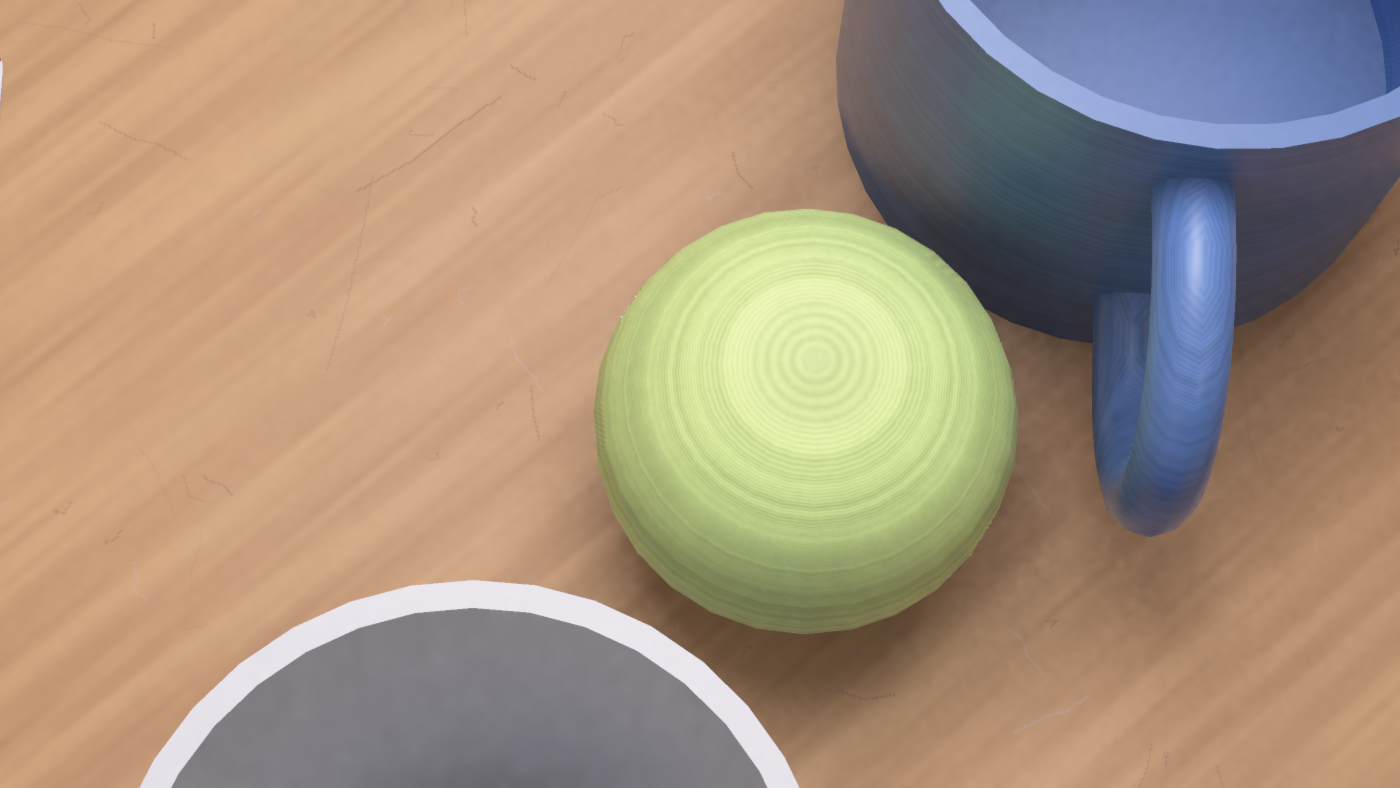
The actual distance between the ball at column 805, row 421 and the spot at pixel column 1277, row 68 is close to 11.0 cm.
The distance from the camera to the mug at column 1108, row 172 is 30.4 cm.
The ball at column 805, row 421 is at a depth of 30.3 cm.
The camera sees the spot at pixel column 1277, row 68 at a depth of 37.0 cm.
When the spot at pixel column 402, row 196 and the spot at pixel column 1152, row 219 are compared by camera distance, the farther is the spot at pixel column 402, row 196.
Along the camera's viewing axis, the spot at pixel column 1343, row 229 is 33.8 cm out.
